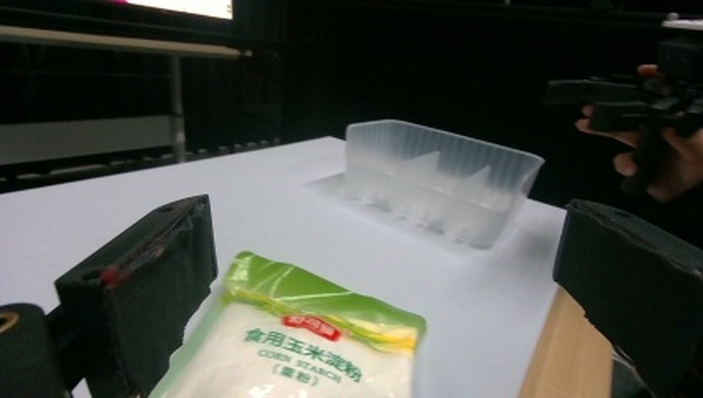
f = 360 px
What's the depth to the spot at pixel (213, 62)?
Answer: 92.8 inches
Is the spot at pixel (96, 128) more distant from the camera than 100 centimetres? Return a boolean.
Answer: True
